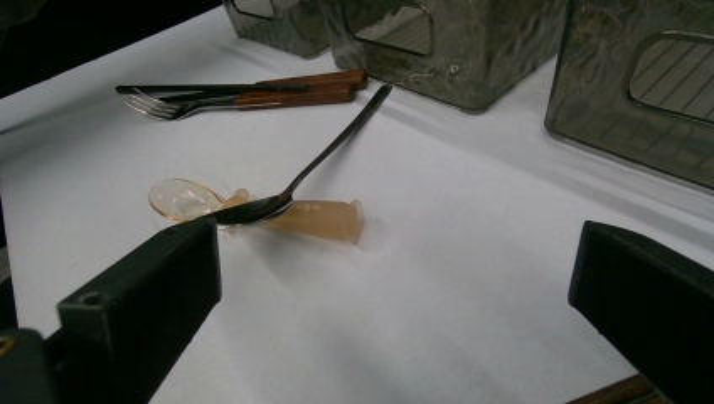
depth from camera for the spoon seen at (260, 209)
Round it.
~7 in

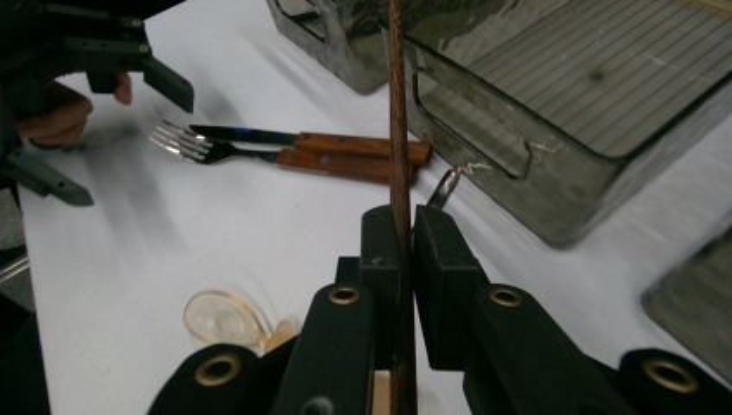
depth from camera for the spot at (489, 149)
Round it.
~10 in

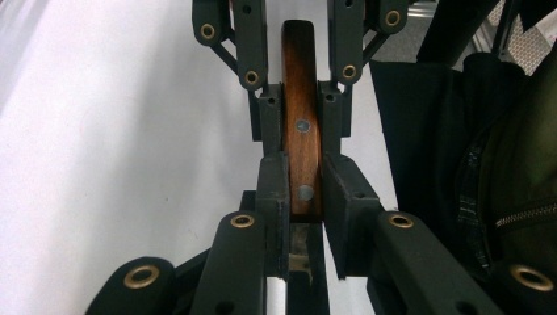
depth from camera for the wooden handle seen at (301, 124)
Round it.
~4 in

